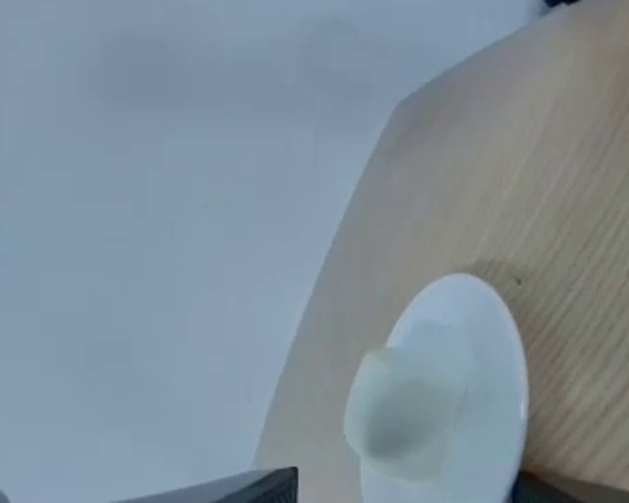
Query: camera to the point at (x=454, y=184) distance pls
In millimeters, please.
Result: About 207 mm
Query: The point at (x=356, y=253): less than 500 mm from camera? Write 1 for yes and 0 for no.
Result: 1
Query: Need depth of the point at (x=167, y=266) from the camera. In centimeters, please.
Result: About 56.2 cm
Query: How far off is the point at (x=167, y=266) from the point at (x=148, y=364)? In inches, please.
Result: About 8.8 in
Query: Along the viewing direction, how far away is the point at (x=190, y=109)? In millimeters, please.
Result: About 520 mm
